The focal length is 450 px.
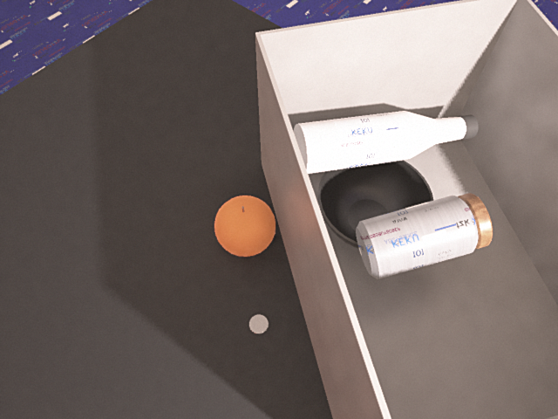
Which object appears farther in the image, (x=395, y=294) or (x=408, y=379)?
(x=395, y=294)

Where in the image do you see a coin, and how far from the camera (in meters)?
(258, 324), 0.518 meters

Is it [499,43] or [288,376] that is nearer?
[288,376]

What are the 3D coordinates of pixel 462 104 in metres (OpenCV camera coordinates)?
(0.259, -0.148, 0.629)

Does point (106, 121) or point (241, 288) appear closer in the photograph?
point (241, 288)

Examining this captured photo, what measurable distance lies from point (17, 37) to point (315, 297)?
7.352ft

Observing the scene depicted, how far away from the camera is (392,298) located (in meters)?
0.534

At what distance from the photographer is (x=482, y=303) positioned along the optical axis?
20.93 inches

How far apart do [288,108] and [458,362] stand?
0.353 m

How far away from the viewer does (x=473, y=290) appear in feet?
1.772

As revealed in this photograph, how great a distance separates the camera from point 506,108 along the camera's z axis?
0.547 m

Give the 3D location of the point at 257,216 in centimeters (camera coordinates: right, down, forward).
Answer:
(-2.5, 0.8, 51.9)

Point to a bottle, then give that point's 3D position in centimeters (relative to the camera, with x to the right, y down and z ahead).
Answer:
[376,138], at (11.3, -8.3, 51.9)

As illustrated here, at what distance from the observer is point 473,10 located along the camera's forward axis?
489 mm

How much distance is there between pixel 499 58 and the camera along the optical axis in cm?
54.2

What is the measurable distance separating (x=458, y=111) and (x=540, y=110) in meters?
0.153

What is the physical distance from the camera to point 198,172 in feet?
2.071

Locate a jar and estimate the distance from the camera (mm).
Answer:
[424, 235], 445 mm

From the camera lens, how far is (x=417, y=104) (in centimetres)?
60.4

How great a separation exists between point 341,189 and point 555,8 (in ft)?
7.412
